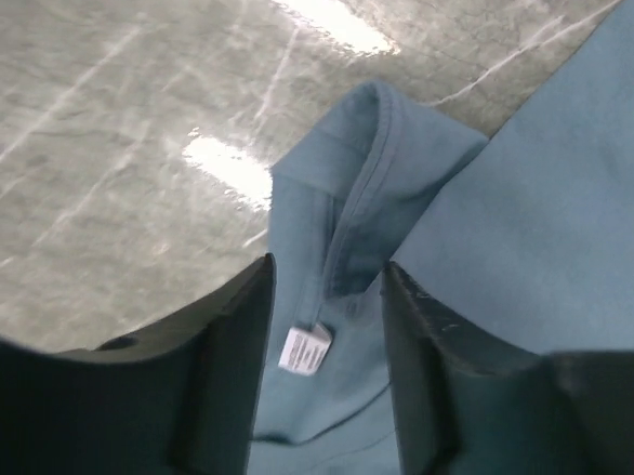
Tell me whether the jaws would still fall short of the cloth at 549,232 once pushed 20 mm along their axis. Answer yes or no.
yes
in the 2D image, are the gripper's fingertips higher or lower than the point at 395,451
Higher.
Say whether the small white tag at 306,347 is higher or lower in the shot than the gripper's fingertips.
Lower.
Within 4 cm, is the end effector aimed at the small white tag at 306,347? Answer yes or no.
no
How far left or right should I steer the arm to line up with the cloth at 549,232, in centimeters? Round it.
10 cm right.
